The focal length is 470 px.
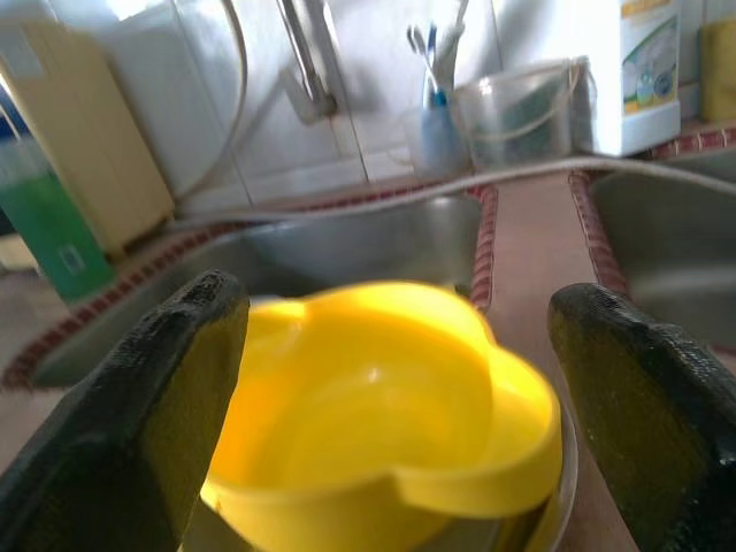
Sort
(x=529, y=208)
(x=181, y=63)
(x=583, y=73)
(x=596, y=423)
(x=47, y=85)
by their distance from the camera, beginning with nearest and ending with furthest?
(x=596, y=423) → (x=529, y=208) → (x=583, y=73) → (x=47, y=85) → (x=181, y=63)

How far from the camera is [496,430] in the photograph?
126 millimetres

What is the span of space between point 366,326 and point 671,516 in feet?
0.478

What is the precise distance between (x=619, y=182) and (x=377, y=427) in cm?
37.2

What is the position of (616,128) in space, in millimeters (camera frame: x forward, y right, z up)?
(427, 231, 132)

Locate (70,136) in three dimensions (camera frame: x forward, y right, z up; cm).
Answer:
(55.2, -35.6, 16.2)

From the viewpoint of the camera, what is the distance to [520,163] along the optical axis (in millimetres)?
452

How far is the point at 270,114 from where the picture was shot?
62.4 centimetres

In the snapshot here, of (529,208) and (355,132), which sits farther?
(355,132)

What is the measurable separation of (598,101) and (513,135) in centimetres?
8.5

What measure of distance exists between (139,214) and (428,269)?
15.75 inches

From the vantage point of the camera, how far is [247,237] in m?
0.616

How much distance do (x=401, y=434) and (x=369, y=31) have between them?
19.48 inches

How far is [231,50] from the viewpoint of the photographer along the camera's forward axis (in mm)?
598

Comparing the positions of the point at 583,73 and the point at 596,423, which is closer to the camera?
the point at 596,423

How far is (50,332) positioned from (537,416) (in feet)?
1.585

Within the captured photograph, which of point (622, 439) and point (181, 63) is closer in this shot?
point (622, 439)

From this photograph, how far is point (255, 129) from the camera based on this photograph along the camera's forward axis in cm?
64.0

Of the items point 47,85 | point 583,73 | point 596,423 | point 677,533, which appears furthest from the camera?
point 47,85

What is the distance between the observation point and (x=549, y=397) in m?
0.116

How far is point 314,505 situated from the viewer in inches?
4.41

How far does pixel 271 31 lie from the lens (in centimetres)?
57.1

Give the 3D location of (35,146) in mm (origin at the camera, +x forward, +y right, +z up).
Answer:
(474, -342, 128)
